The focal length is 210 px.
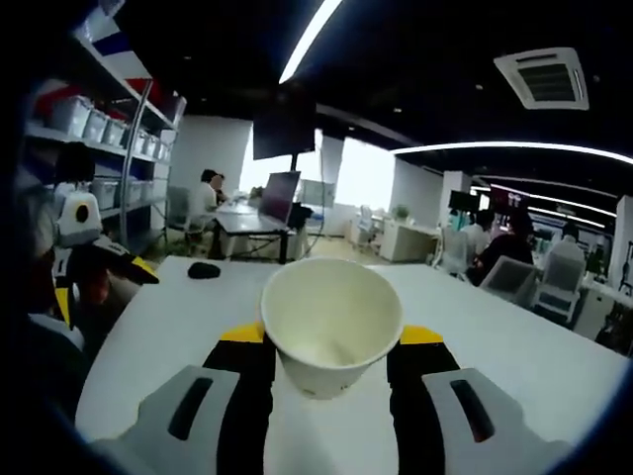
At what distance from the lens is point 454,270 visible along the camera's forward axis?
205.8 cm

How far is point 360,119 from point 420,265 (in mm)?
3978

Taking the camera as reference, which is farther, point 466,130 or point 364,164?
point 364,164

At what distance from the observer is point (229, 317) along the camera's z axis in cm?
37.4

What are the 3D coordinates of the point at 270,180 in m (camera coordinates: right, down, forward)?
(-0.307, -0.263, 1.054)

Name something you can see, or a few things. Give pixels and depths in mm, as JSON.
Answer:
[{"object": "dark mouse", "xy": [204, 269], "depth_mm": 507}]

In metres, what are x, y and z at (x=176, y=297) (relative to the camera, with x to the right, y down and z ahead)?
(-0.355, 0.156, 0.375)

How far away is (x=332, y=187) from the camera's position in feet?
17.406

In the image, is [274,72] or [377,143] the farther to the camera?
[377,143]

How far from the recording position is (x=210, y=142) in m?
3.913

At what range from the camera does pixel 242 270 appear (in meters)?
0.627

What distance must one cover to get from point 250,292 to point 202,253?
9.069 feet

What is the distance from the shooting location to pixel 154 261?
1.998 meters

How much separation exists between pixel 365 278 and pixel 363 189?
18.856 feet

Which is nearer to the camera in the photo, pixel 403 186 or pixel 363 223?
pixel 363 223

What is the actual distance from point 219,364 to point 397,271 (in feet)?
2.962

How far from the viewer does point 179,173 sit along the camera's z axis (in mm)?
3751

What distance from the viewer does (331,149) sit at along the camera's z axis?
5.163 metres
